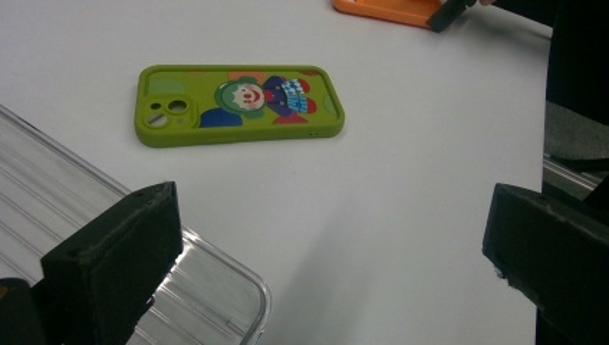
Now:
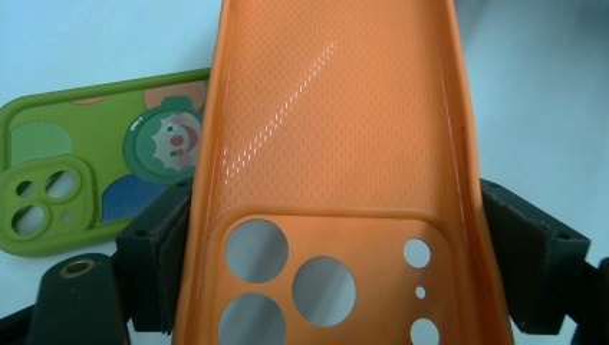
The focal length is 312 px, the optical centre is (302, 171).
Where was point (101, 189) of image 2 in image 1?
[200, 111]
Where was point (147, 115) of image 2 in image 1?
[229, 82]
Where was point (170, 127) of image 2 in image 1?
[243, 89]
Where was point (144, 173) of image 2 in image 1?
[227, 108]
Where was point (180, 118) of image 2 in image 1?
[249, 86]
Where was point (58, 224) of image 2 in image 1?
[174, 124]
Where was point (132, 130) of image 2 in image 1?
[220, 88]
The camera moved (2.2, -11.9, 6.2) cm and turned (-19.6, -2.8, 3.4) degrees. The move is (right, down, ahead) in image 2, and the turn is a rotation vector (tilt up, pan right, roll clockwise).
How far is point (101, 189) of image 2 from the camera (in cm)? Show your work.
In image 1: (200, 111)
Lens distortion: small
With the camera's turn undone = (200, 111) rotated by (19.6, 2.8, -3.4) degrees = (197, -4)
Disparity in y = -4 - 189 = -193 px
Pixels from centre = -4 - 171 = -175 px
Depth = (focal length * move down - pixels from centre * move ahead) / disparity = (312 * (-11.9) - (-175) * 6.2) / (-193) = (-3712.8 - (-1085)) / (-193) = -2627.8 / (-193) = 13.6 cm
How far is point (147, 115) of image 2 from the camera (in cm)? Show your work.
In image 1: (229, 82)
Lens distortion: small
With the camera's turn undone = (229, 82) rotated by (19.6, 2.8, -3.4) degrees = (224, -44)
Disparity in y = -44 - 115 = -159 px
Pixels from centre = -44 - 171 = -215 px
Depth = (focal length * move down - pixels from centre * move ahead) / disparity = (312 * (-11.9) - (-215) * 6.2) / (-159) = (-3712.8 - (-1333)) / (-159) = -2379.8 / (-159) = 15.0 cm
